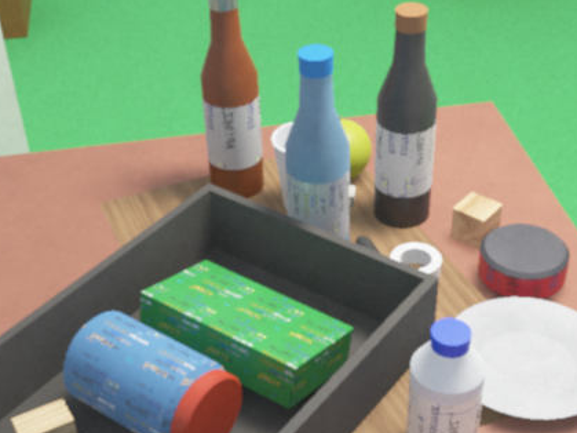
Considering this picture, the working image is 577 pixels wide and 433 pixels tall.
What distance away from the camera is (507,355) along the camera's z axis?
0.86m

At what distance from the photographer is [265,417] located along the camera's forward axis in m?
0.81

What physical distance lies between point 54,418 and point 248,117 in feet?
1.27

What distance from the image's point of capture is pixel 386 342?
793 mm

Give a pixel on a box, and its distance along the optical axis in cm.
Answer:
(248, 331), 81.8 cm

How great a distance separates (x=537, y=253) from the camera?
3.047 feet

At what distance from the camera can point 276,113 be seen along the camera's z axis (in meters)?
2.93

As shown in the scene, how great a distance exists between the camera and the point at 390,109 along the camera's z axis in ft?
3.11

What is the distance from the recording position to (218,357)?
0.82 metres

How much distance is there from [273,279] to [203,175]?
208 millimetres

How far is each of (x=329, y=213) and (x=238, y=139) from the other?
167 millimetres

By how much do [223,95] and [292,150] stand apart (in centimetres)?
14.7

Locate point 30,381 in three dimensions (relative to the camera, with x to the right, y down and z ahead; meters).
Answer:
(-0.221, 0.141, 0.836)

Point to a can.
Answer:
(523,261)

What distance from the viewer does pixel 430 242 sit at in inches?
39.53

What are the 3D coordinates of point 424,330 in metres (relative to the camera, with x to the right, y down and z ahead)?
(0.120, 0.100, 0.857)

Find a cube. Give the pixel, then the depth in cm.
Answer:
(475, 218), 97.6 cm
